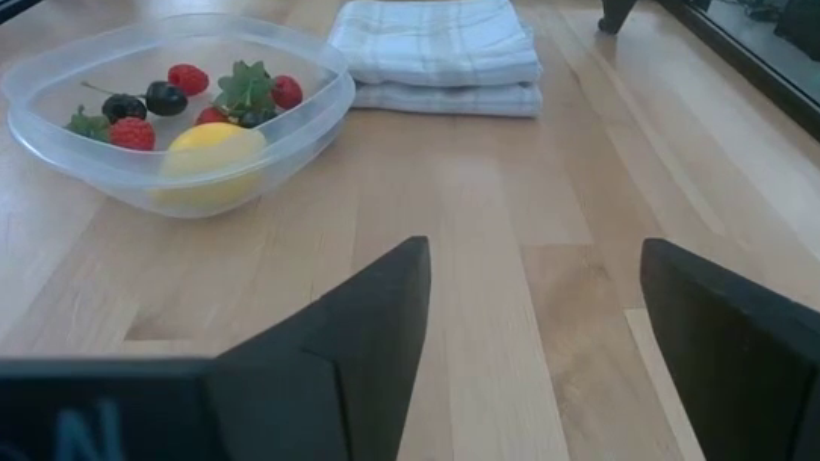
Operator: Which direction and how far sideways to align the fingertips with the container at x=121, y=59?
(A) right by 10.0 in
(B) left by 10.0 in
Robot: (B)
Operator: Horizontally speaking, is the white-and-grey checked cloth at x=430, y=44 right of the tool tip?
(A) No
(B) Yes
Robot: (A)
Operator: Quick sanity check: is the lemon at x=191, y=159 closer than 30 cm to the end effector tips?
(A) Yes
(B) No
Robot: (A)
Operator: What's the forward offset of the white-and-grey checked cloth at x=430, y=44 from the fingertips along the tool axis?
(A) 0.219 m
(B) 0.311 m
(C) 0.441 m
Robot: (B)
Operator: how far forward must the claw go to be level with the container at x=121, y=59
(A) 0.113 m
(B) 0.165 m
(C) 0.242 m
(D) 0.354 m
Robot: (C)
